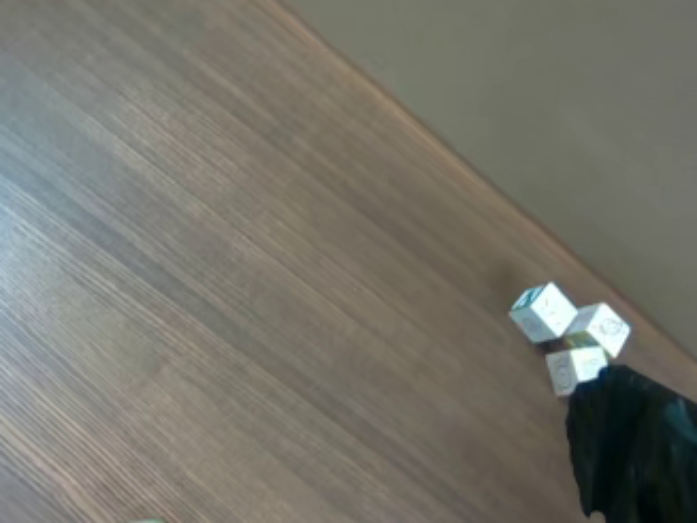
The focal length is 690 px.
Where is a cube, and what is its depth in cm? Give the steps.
Pixel: (542, 310)
Edges: (523, 330), (563, 295)
Span in pixels = sqrt((563 - 523)^2 + (330 - 295)^2) = 53 px
Real span: about 3.9 cm
Distance = focal length * real span / span in pixels = 690 * 3.9 / 53 = 50.8 cm
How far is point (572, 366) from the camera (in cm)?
49.7
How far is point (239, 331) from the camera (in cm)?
46.3
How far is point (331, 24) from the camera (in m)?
0.570
